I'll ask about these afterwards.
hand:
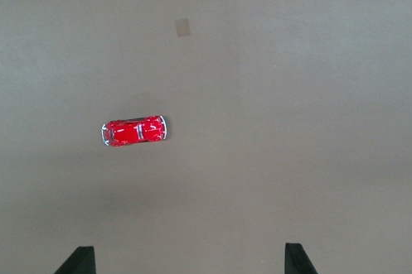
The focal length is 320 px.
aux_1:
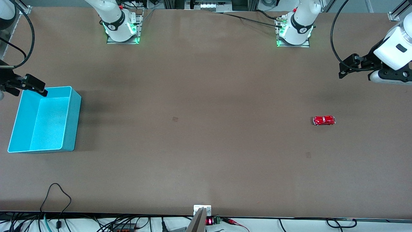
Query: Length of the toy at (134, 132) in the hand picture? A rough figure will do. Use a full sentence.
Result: In real life, the toy at (134, 132) in the hand picture is about 0.12 m long.
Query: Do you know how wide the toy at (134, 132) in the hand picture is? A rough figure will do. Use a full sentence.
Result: Side to side, the width of the toy at (134, 132) in the hand picture is about 0.04 m.
